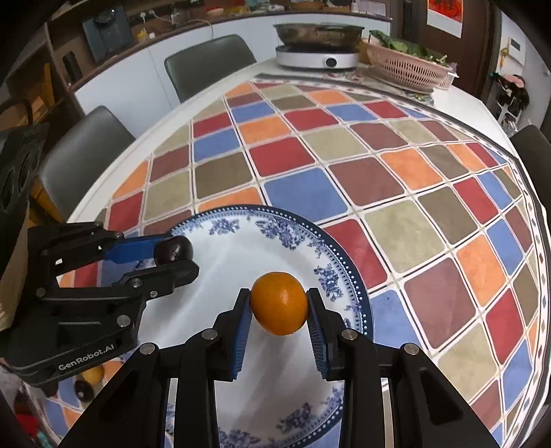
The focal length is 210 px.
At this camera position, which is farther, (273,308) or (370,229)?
(370,229)

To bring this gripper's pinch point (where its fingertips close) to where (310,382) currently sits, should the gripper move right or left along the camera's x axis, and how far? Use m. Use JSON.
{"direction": "right", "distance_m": 0.021}

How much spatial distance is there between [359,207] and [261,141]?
162mm

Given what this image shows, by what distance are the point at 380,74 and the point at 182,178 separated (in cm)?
52.0

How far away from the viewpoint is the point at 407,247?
16.8 cm

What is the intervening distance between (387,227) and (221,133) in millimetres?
269

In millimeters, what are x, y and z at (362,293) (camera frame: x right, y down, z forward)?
(60, 40, 140)

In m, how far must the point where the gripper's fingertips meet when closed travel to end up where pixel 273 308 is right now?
0.029

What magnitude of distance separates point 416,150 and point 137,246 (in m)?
0.341

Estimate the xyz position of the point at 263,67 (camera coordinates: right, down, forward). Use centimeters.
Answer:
(-4.6, -52.8, 50.2)

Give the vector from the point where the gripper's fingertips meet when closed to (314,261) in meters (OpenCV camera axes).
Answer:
(0.027, -0.018, 0.033)

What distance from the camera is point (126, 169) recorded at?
0.965 feet

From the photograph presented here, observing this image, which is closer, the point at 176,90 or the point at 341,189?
the point at 341,189

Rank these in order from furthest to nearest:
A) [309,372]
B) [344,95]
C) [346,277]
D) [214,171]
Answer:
[344,95] → [214,171] → [346,277] → [309,372]

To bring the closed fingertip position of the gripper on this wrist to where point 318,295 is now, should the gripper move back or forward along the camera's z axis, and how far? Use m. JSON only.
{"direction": "back", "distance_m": 0.020}

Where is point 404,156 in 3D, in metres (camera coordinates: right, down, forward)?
(0.166, -0.107, 0.230)

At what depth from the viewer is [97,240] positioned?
108 mm

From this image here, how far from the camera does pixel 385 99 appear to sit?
1.064 feet

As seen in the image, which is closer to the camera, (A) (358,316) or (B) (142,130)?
(A) (358,316)

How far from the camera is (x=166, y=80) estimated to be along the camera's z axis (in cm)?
68.8

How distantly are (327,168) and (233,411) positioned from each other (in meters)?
0.250

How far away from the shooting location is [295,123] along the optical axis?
0.934 ft

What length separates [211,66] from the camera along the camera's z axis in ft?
1.782

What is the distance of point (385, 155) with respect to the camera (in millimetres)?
232

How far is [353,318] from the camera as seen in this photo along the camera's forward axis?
134 mm

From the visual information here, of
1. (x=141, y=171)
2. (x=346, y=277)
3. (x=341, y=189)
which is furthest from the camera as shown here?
(x=141, y=171)

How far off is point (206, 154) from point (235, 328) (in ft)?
0.842
